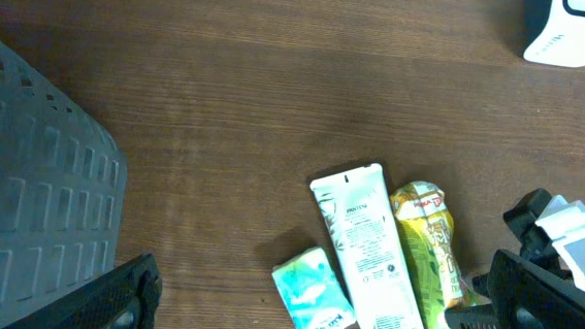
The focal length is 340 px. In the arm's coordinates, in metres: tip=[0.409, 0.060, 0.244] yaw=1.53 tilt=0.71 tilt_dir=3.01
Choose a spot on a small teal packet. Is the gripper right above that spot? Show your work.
Small teal packet: pixel (316, 301)
Where the gripper would land: (306, 248)
Error right in the picture ≈ 0.010 m
Error up in the picture ≈ -0.047 m
Picture right, in the arm's axes = (cos(yaw), sin(yaw)) = (cos(1.53), sin(1.53)) = (0.041, 0.999)
Picture up, in the arm's axes = (-sin(yaw), cos(yaw)) = (-0.999, 0.041)
Move = error right × picture right + error up × picture up = 0.010 × (0.041, 0.999) + (-0.047) × (-0.999, 0.041) = (0.047, 0.008) m
Goal = tip + move = (0.409, 0.060) + (0.047, 0.008) = (0.456, 0.068) m
Length of the move = √(0.047² + 0.008²) = 0.048 m
Lined up (within 0.02 m)? 0.048 ≥ 0.02, so no
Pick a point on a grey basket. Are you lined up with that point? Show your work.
Grey basket: pixel (61, 162)
Where the gripper would land: (306, 248)
Error right in the picture ≈ -0.161 m
Error up in the picture ≈ 0.055 m
Picture right, in the arm's axes = (cos(yaw), sin(yaw)) = (cos(1.53), sin(1.53)) = (0.041, 0.999)
Picture up, in the arm's axes = (-sin(yaw), cos(yaw)) = (-0.999, 0.041)
Move = error right × picture right + error up × picture up = -0.161 × (0.041, 0.999) + 0.055 × (-0.999, 0.041) = (-0.062, -0.159) m
Goal = tip + move = (0.409, 0.060) + (-0.062, -0.159) = (0.347, -0.099) m
Length of the move = √((-0.062)² + (-0.159)²) = 0.171 m
Lined up (within 0.02 m)? 0.171 ≥ 0.02, so no
